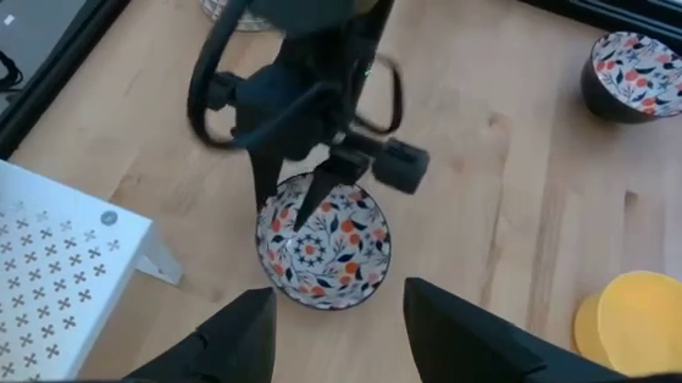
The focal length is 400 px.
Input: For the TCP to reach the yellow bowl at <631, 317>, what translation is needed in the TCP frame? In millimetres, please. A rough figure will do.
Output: Right 312 mm; down 161 mm; forward 231 mm
